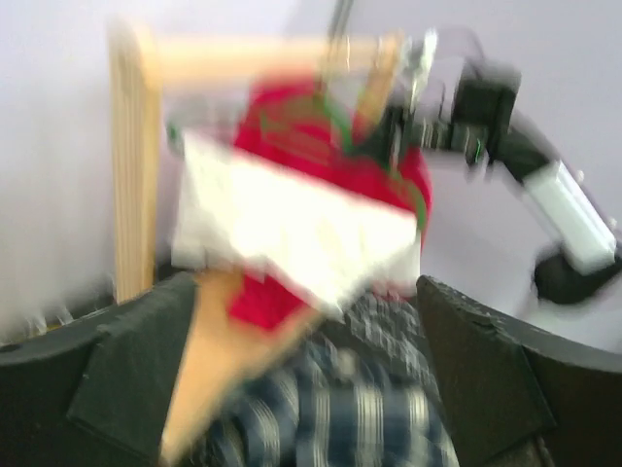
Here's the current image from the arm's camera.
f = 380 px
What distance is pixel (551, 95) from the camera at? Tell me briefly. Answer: Around 77.5 cm.
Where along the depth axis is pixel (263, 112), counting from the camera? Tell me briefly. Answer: 62.9 cm, roughly.
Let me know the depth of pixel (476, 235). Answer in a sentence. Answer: That's 100.4 cm.
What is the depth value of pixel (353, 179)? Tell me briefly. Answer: Somewhere near 66.5 cm.
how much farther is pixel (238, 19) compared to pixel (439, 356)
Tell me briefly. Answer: About 56.3 cm further away.
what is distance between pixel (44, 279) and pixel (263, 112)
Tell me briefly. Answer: Best guess: 47.8 cm.
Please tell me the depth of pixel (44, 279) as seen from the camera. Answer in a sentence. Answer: Its depth is about 65.2 cm.
